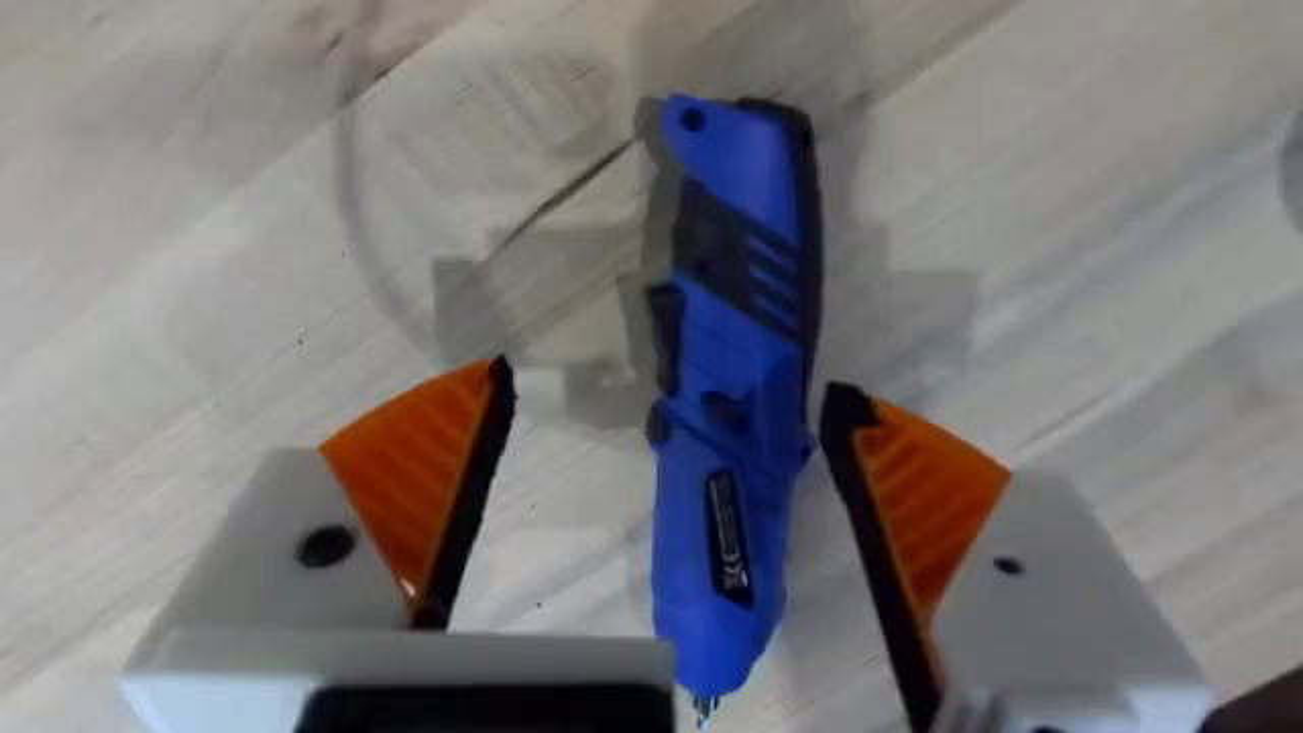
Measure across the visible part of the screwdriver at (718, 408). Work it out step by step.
Physical span ≈ 4.8 cm
Opposite edges: (652, 406), (805, 411)
Span in the image = √((805 − 652)² + (411 − 406)²) = 153 px
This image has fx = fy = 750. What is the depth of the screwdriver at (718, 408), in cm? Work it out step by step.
Depth = focal length × physical span ÷ span in the image = 750 × 4.8 ÷ 153 = 23.5 cm
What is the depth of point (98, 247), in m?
0.234
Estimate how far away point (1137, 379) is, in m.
0.274
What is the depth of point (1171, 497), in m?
0.291
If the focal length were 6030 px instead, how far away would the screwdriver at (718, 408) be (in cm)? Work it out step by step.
Depth = focal length × physical span ÷ span in the image = 6030 × 4.8 ÷ 153 = 189.2 cm
